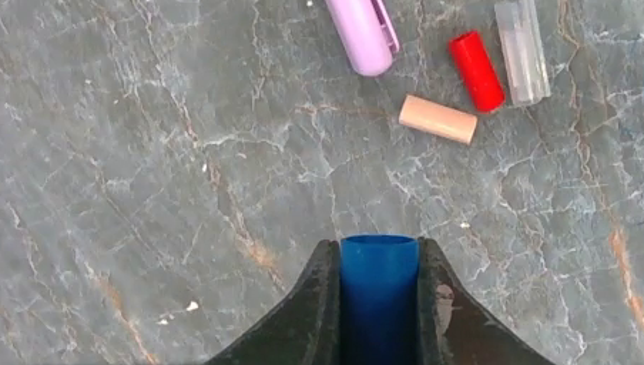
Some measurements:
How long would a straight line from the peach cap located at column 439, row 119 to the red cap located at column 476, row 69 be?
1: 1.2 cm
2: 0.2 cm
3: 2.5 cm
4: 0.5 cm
3
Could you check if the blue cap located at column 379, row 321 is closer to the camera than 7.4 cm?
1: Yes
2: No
2
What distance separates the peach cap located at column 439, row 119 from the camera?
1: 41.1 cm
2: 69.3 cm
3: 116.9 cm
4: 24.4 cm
4
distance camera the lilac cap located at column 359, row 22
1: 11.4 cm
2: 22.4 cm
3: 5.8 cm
2
